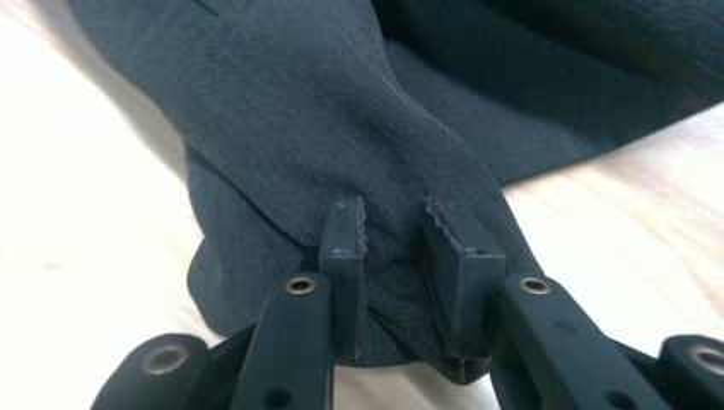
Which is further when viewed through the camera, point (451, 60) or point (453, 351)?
point (451, 60)

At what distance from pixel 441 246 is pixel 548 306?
0.026 m

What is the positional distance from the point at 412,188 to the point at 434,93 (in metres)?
0.043

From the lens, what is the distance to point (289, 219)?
10.4 centimetres

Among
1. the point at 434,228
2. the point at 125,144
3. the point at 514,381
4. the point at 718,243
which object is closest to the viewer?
the point at 514,381

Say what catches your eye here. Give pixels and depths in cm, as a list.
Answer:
- dark cloth (299, 103): 11.5 cm

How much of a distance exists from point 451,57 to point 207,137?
87 millimetres

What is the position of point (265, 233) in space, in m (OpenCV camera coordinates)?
(-0.027, 0.008, 0.104)

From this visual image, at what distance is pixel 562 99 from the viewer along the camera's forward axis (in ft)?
0.377

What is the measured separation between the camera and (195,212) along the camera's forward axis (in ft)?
0.362

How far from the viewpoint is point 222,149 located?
11.6 cm

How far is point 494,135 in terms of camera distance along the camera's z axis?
0.376 feet

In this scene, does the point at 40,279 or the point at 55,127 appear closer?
the point at 40,279

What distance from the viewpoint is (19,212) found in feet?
0.448

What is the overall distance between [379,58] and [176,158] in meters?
0.081

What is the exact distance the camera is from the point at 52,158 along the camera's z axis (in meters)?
0.144

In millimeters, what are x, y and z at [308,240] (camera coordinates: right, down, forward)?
(-14, 10, 100)

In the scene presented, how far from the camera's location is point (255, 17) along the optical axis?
122 mm
